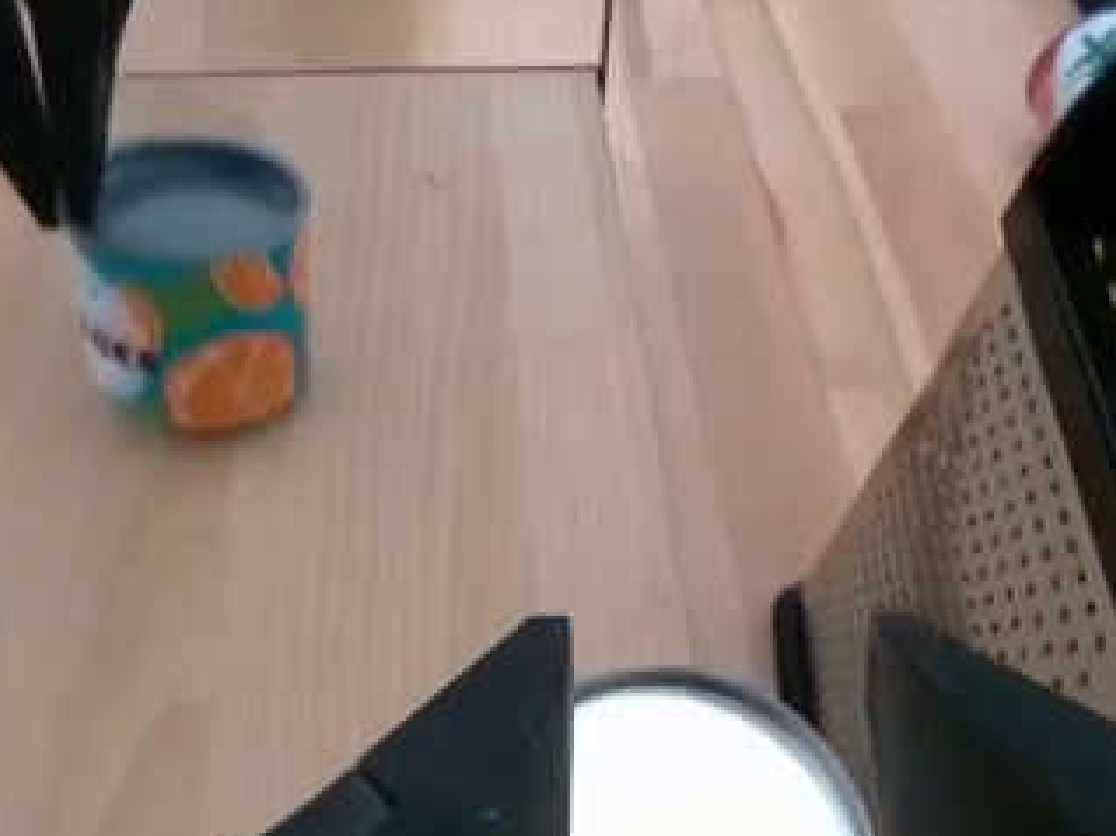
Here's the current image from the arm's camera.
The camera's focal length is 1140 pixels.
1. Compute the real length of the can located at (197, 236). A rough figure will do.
0.08 m
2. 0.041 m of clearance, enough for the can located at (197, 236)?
no
